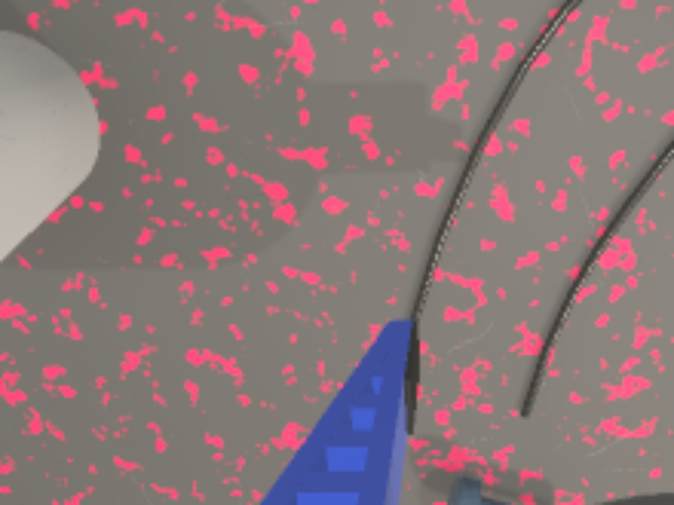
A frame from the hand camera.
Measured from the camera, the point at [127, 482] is 30.0 centimetres away.
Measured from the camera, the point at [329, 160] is 22.1 centimetres away.
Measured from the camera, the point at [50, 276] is 26.1 centimetres away.
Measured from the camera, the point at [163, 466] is 29.3 centimetres away.
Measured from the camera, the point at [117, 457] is 29.5 centimetres away.
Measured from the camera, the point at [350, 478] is 9.4 centimetres away.
